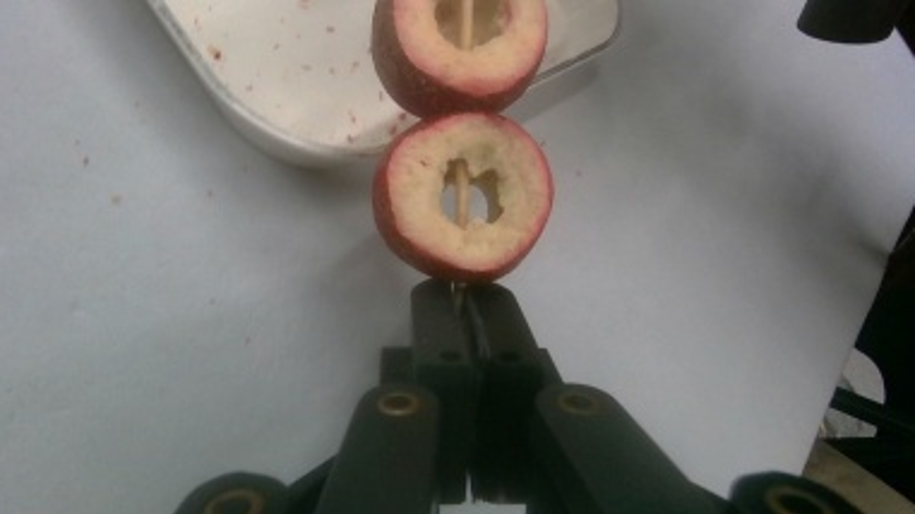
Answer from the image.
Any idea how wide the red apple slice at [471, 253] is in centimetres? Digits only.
3.0
